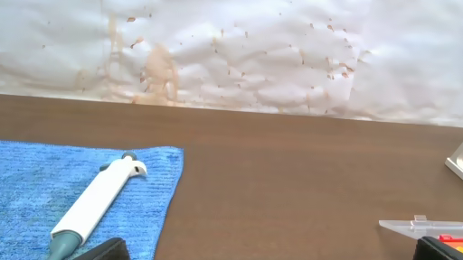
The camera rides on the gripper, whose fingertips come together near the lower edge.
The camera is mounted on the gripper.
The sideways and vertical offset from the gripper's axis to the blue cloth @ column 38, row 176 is 297 mm to the left and 120 mm down.
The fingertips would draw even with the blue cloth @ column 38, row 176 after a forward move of 218 mm.
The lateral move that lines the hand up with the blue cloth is 297 mm to the left.
